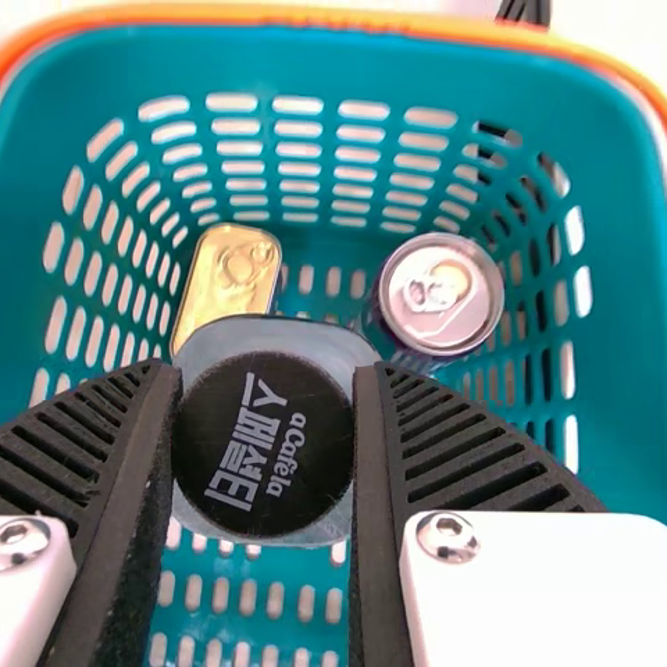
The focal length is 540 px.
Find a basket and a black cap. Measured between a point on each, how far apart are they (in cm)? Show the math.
Basket: at (320, 131), depth ≈ 29.5 cm
Black cap: at (264, 423), depth ≈ 11.2 cm
Gap across the image ≈ 12.7 cm
Depth gap = 29.5 − 11.2 = 18.3 cm
Straight-line distance = √(gap across the image² + depth gap²) = √(12.7² + 18.3²) = 22.3 cm
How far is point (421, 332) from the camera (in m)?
0.235
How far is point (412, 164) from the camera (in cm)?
31.1
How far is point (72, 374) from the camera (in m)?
0.263
